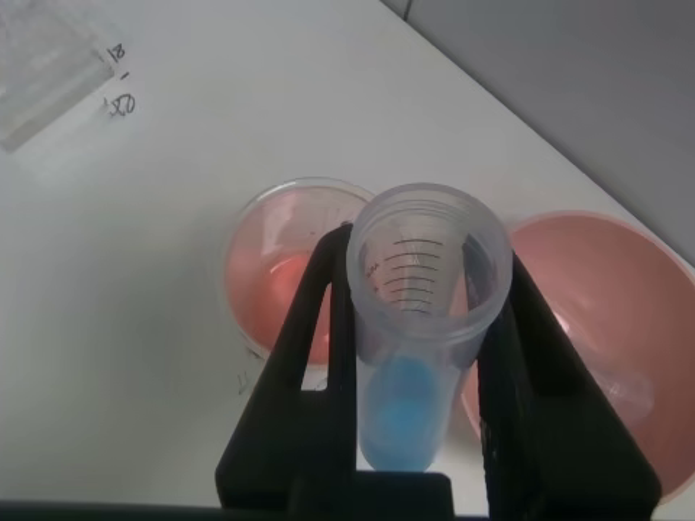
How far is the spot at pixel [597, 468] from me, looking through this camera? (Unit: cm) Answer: About 6 cm from the camera.
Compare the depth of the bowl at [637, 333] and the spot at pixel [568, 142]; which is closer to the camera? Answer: Closer: the bowl at [637, 333]
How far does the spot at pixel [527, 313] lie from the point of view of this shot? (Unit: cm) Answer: The depth is 9 cm.
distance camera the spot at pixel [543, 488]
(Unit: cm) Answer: 6 cm from the camera.
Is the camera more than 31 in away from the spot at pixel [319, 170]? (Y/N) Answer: N
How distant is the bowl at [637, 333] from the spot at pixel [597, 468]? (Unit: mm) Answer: The distance is about 247 mm.
